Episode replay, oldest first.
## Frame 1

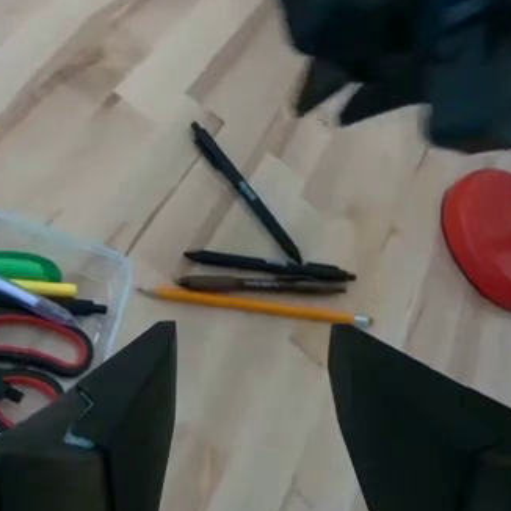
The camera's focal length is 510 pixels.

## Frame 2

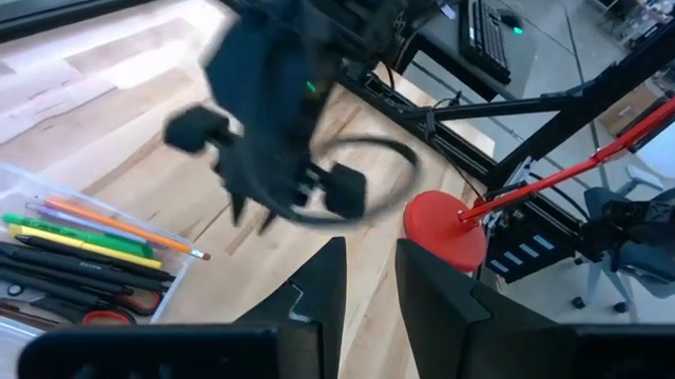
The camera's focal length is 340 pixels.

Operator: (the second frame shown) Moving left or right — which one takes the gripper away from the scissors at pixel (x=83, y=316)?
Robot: right
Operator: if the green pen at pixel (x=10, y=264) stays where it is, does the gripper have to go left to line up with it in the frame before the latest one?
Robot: yes
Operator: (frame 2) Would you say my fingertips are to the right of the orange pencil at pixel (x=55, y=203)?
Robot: yes
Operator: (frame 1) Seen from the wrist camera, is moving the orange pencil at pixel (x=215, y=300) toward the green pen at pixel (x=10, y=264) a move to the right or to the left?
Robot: left
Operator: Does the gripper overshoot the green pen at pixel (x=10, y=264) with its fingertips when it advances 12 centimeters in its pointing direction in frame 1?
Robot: no
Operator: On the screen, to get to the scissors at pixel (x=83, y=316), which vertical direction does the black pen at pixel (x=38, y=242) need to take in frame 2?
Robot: down
